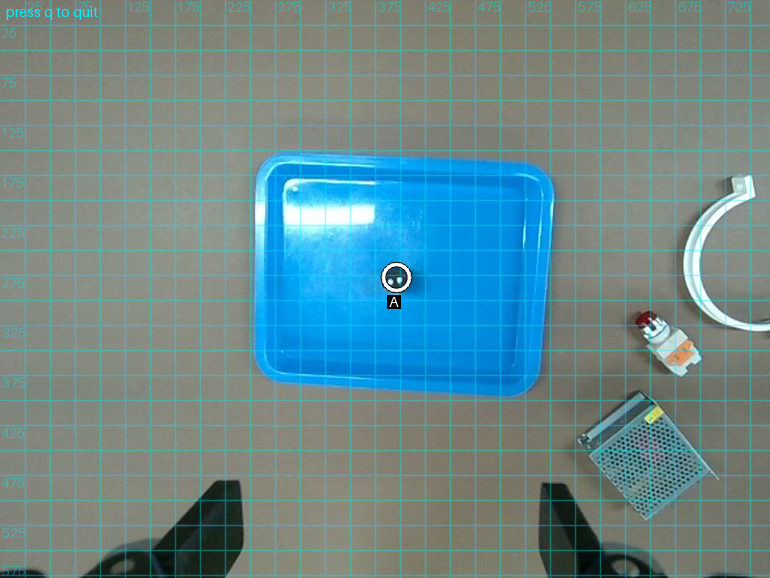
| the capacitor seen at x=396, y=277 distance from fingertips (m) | 0.40 |
